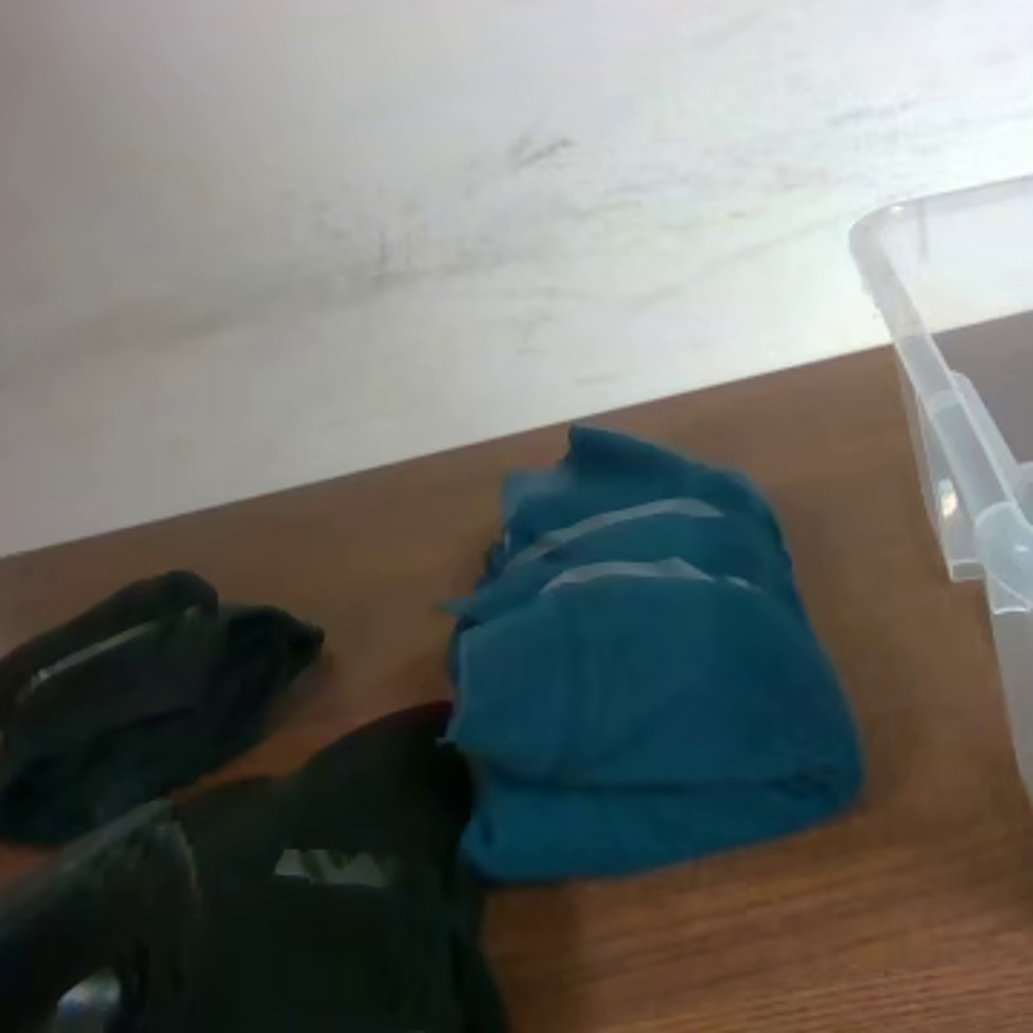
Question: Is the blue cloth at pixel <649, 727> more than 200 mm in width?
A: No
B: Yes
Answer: A

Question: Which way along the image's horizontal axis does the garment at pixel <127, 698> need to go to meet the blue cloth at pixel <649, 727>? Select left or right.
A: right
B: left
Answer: A

